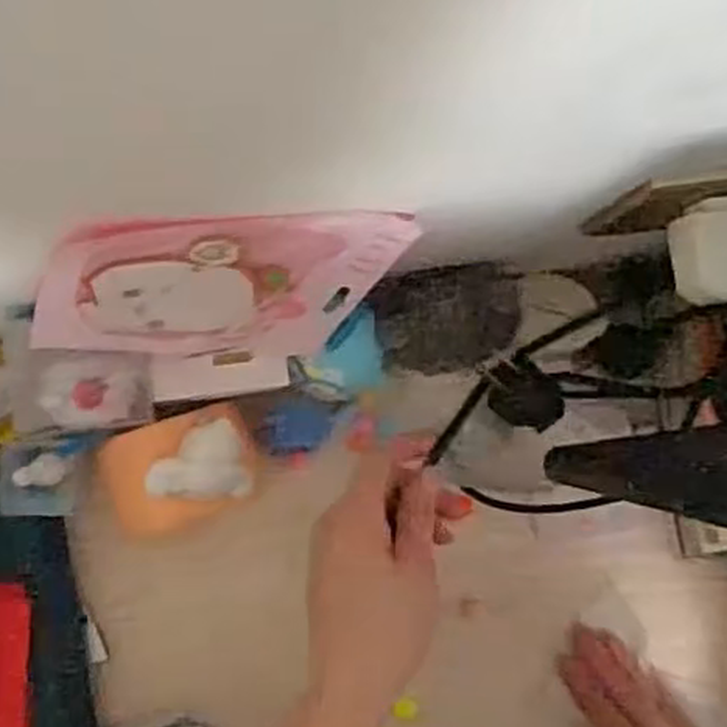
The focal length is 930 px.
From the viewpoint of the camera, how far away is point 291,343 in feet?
1.76

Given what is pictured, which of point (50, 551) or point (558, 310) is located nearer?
point (50, 551)

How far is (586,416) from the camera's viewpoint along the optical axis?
630mm

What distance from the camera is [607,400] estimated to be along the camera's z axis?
629 mm

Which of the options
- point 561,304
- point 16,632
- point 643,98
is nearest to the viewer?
point 16,632

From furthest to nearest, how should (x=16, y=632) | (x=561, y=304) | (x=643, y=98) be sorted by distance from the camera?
1. (x=643, y=98)
2. (x=561, y=304)
3. (x=16, y=632)

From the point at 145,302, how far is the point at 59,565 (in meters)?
0.20

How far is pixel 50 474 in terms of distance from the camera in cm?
55.0

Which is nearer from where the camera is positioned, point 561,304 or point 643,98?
point 561,304

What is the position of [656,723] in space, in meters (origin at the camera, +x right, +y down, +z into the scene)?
(0.177, 0.225, 0.616)

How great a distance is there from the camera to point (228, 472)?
0.55 meters

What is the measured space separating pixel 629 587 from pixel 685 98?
42.3cm

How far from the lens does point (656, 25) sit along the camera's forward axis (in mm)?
825

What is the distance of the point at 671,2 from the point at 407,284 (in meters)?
0.40

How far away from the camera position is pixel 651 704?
62.0 centimetres

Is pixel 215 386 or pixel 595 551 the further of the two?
pixel 595 551

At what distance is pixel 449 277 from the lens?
1.855 ft

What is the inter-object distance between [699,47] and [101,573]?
0.63m

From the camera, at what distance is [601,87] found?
2.814 feet

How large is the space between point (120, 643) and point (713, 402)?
0.40m

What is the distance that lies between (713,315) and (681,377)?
1.65 inches

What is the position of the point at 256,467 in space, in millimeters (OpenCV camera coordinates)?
(-72, 68, 602)

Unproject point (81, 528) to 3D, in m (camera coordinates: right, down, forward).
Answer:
(-0.179, 0.105, 0.567)
